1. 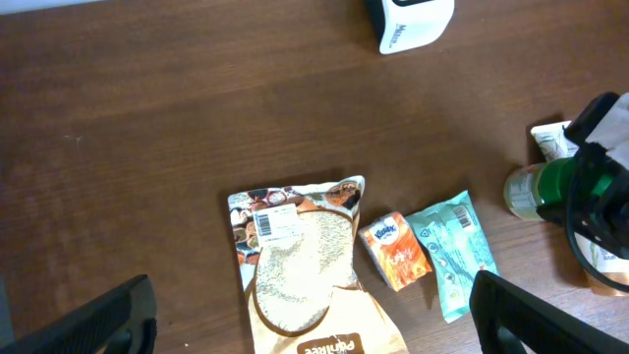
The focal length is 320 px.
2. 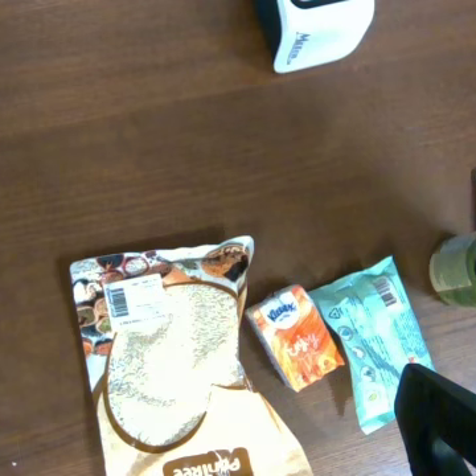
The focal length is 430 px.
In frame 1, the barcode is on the right.
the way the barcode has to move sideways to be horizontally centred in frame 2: left.
